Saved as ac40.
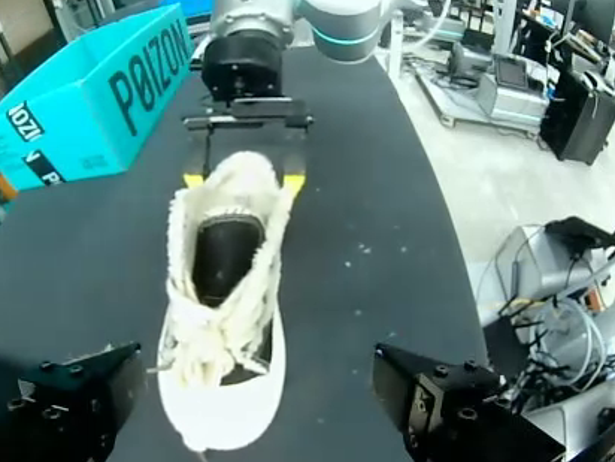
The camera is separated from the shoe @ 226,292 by 8.0 inches.
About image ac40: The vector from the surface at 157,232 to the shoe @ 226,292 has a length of 6.6 inches.
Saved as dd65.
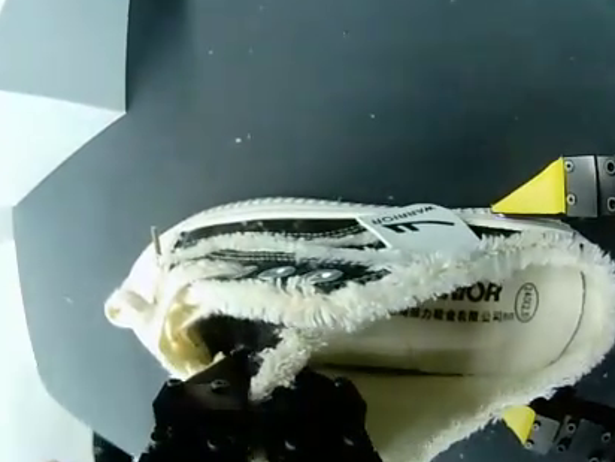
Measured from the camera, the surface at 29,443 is 30.3 inches away.
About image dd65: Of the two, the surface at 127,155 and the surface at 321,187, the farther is the surface at 127,155.
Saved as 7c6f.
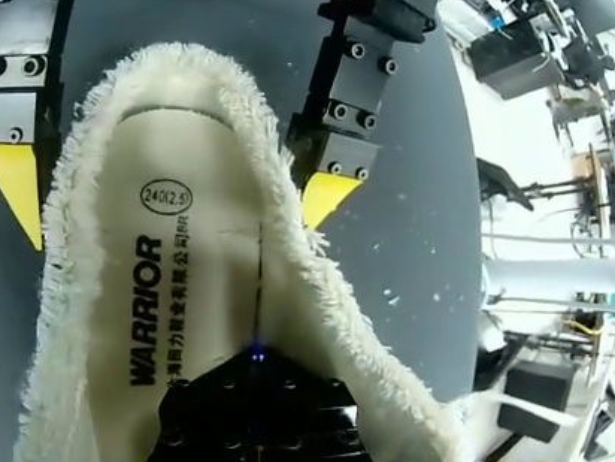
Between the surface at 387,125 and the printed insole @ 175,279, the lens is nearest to the printed insole @ 175,279.
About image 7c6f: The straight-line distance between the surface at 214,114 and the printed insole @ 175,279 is 2.1 inches.
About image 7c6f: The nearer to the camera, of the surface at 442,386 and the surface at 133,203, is the surface at 133,203.
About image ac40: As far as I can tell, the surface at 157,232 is 12.7 inches from the camera.
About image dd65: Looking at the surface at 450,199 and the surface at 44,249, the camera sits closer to the surface at 450,199.
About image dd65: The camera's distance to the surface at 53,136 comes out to 8.5 inches.
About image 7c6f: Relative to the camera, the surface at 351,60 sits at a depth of 3.4 inches.
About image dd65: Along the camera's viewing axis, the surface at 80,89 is 7.4 inches out.
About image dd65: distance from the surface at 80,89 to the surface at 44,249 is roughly 9.9 inches
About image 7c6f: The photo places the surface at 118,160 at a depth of 3.2 inches.
